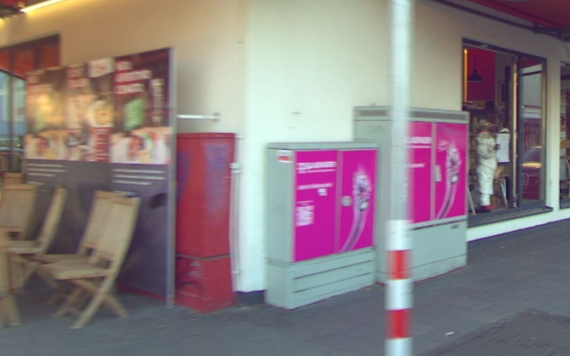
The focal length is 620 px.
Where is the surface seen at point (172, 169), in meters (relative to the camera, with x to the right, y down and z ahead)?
(-0.97, -0.08, 5.77)

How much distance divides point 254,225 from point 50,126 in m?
3.18

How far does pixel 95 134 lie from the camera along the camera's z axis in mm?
6647

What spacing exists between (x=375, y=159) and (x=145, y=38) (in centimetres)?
269

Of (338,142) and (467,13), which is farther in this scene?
(467,13)

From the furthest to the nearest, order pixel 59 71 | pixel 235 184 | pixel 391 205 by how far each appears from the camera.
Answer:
pixel 59 71
pixel 391 205
pixel 235 184

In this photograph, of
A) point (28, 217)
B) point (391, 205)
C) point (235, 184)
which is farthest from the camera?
point (28, 217)

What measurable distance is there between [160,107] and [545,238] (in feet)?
19.2

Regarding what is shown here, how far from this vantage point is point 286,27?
18.8 ft

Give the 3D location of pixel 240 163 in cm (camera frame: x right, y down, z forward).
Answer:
(-37, -13, 556)

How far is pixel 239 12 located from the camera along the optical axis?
5583mm

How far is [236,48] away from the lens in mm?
5720

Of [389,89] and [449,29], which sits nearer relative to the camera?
[389,89]

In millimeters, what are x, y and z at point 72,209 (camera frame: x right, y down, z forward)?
(-2202, 307, 7125)

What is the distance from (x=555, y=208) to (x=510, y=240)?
164 cm

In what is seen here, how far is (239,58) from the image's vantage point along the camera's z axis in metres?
5.56

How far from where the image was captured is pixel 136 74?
6001 mm

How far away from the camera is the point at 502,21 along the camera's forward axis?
8214 mm

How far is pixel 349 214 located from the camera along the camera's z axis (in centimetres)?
584

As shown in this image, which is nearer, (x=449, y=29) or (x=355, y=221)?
(x=355, y=221)

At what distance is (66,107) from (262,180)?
2.69 metres

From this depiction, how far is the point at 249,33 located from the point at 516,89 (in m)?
4.96

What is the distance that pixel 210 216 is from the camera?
543 cm
